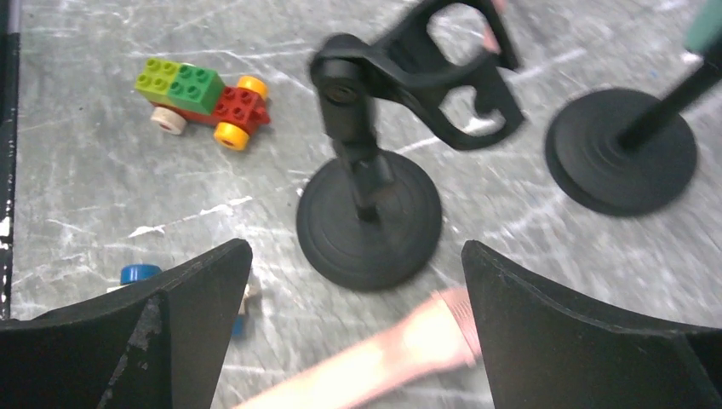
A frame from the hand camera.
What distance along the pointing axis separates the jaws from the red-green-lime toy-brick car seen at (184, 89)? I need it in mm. 181 mm
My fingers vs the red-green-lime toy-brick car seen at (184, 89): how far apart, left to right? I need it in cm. Left 14.4 cm
